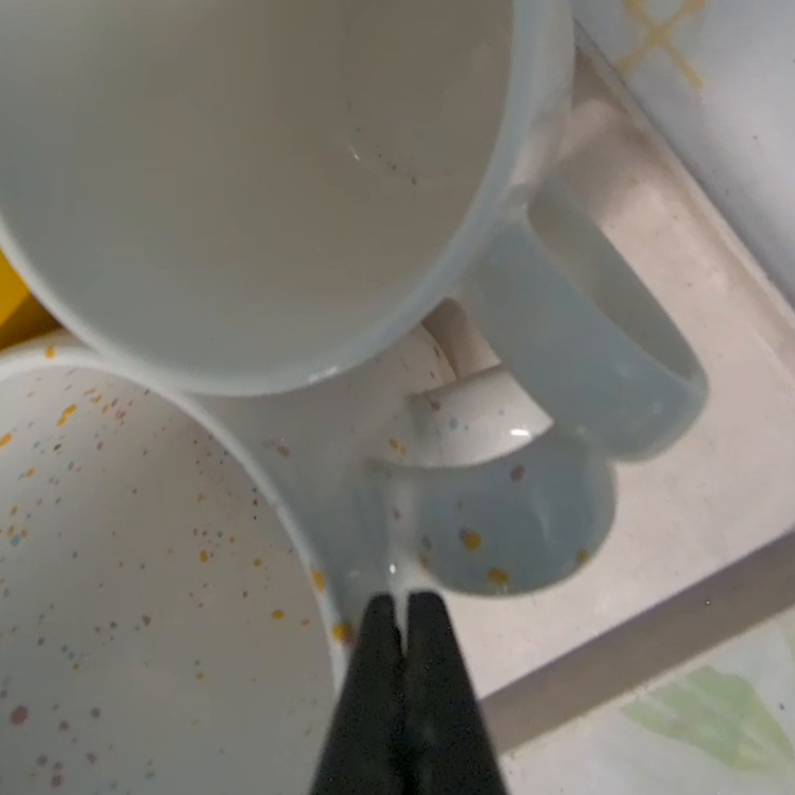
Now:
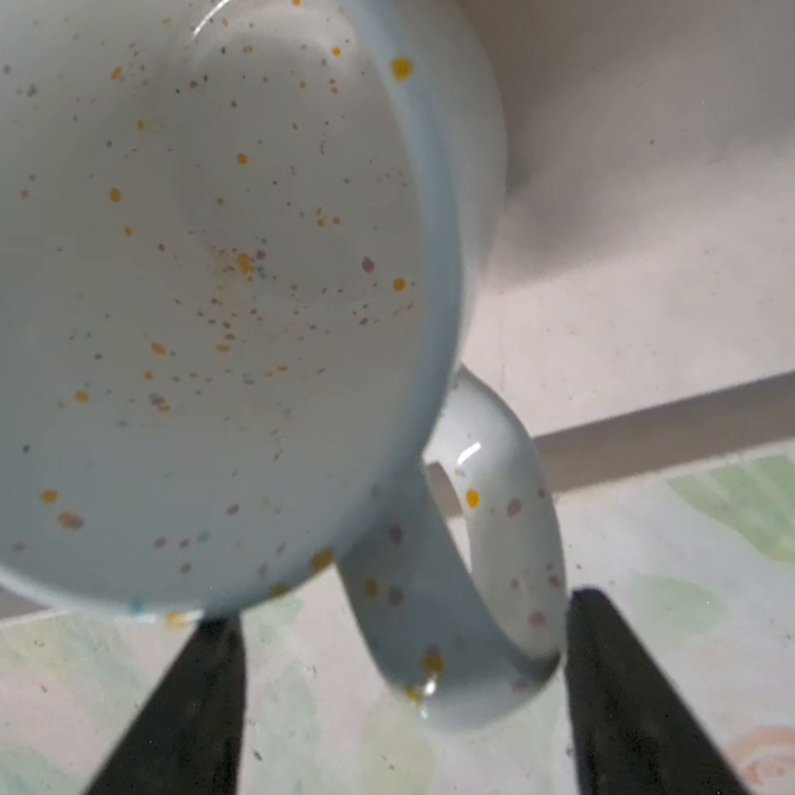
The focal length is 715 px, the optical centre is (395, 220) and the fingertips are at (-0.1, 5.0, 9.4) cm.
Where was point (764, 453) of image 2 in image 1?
[691, 667]
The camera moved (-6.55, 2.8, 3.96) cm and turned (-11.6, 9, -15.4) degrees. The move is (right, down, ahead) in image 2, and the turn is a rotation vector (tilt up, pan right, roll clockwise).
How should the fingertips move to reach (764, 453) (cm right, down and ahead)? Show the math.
In image 1: (691, 667)
Lens distortion: small
With the camera's turn undone = (691, 667) rotated by (11.6, -9, 15.4) degrees = (453, 514)
Parallax in x = 453 - 764 = -311 px
Pixels from centre = 453 - 395 = 58 px
Depth = (focal length * move right - pixels from centre * move ahead) / parallax = (715 * (-6.55) - 58 * 3.96) / (-311) = (-4683.25 - 229.68) / (-311) = -4912.93 / (-311) = 15.8 cm
Right of the camera ≈ 8.1 cm
Down from the camera ≈ 4.8 cm
Offset = (right, down, depth) - fingertips = (8.1, 4.8, 15.8) - (-0.1, 5.0, 9.4) = (8.2, -0.2, 6.4) cm
Would closing now pinch that exact spot? no
